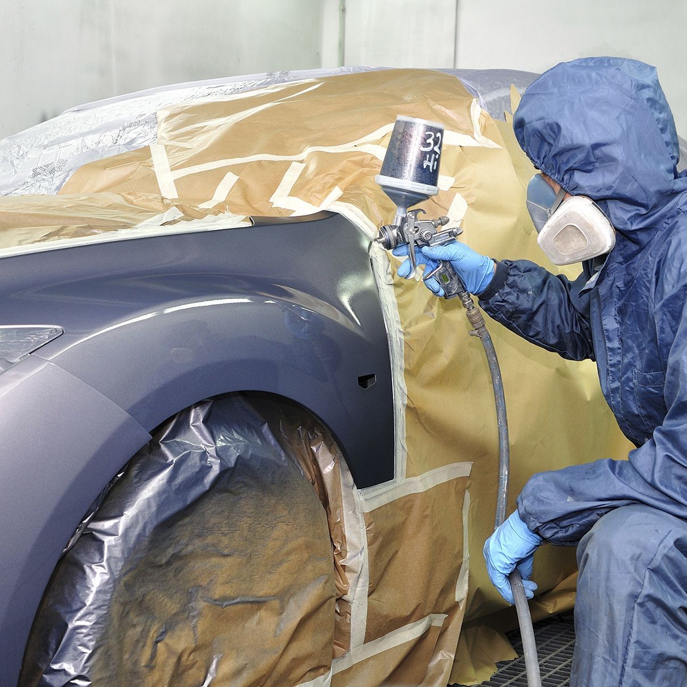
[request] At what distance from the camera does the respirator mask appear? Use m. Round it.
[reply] 2.1 m.
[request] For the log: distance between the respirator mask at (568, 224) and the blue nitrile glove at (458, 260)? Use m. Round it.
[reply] 0.3 m.
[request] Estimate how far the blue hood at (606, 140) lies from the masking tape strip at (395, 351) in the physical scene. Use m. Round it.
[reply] 0.5 m.
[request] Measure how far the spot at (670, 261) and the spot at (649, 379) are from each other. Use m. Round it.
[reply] 0.2 m.
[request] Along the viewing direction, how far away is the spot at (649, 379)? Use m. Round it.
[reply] 2.1 m.
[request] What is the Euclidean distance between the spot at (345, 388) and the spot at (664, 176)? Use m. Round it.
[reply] 0.6 m.
